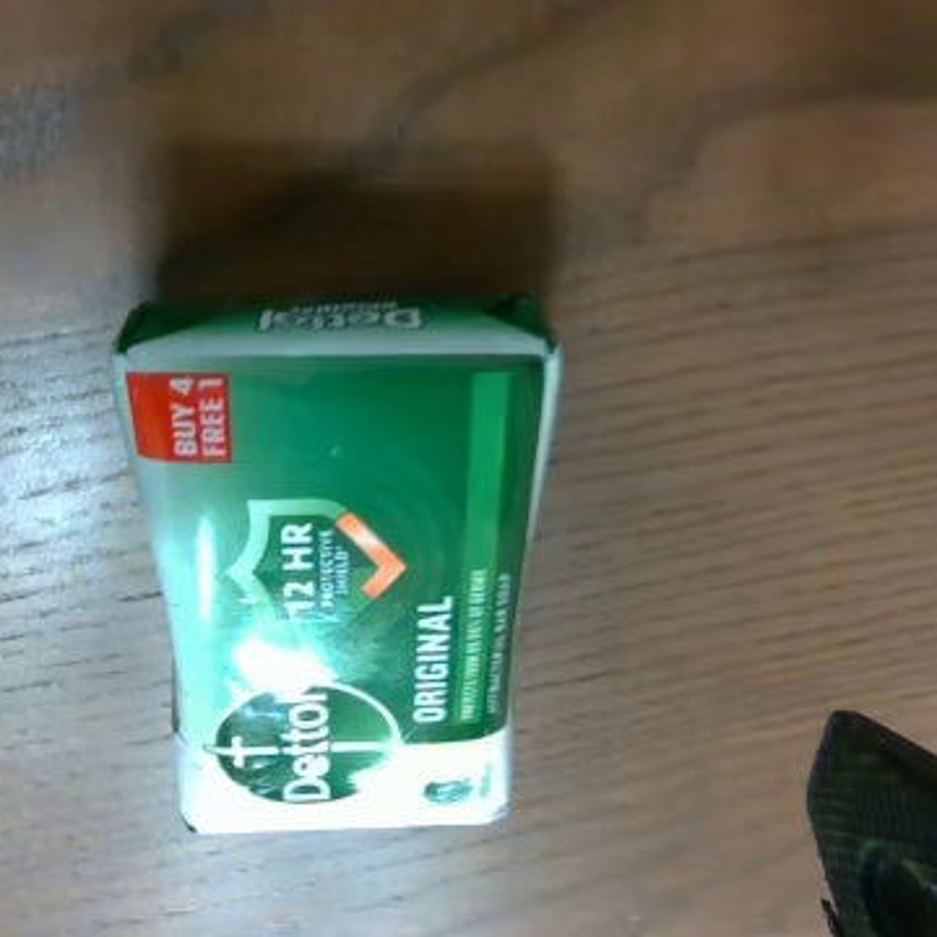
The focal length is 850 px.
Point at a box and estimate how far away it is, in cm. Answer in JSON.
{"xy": [337, 420], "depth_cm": 10.2}
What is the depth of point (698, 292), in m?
0.126
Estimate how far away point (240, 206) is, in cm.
11.5
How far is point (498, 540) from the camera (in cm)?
11.1
